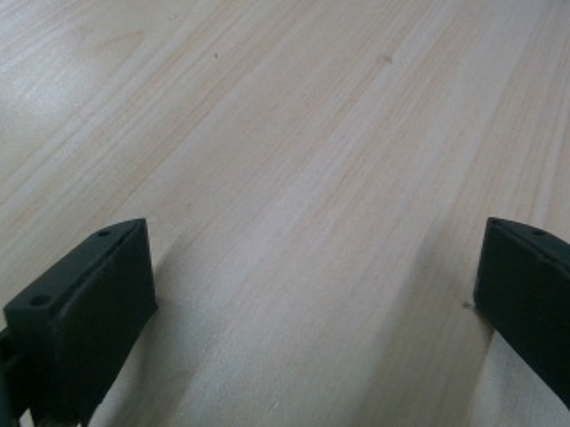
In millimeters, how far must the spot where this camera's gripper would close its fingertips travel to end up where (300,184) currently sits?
17

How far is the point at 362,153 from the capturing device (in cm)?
12.3

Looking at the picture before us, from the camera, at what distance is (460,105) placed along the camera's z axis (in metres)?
0.134

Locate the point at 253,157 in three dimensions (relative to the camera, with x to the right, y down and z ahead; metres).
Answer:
(-0.010, -0.018, 0.122)

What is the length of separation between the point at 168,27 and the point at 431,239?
12.5cm

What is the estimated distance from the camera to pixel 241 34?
0.149 metres

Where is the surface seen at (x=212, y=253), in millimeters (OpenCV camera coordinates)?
(-20, 11, 106)

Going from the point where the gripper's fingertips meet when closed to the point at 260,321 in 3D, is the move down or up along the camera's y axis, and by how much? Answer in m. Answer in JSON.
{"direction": "down", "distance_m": 0.020}

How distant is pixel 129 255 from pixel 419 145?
9.4cm

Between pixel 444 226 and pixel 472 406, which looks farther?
pixel 444 226

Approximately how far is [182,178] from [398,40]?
0.099 m

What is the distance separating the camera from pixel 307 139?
0.125m

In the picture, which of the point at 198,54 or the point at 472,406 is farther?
the point at 198,54

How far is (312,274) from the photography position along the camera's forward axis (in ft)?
0.341

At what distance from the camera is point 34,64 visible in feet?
0.454

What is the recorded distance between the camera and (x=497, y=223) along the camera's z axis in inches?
3.30

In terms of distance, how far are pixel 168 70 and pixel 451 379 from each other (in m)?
0.132

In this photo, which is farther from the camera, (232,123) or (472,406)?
(232,123)

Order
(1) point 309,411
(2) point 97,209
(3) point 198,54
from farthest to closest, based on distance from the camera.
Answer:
1. (3) point 198,54
2. (2) point 97,209
3. (1) point 309,411

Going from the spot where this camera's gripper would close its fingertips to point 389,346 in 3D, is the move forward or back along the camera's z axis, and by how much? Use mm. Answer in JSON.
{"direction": "back", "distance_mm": 18}

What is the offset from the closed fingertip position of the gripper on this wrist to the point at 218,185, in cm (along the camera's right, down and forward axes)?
(-2.7, -1.6, 0.3)

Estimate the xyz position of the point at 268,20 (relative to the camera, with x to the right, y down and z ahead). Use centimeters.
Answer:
(-0.7, -7.7, 15.3)

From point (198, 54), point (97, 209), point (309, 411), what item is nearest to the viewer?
point (309, 411)

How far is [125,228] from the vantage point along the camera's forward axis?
0.080m

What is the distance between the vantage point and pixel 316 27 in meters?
0.152

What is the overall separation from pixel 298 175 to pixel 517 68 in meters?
0.095

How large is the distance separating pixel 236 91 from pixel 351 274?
0.075m
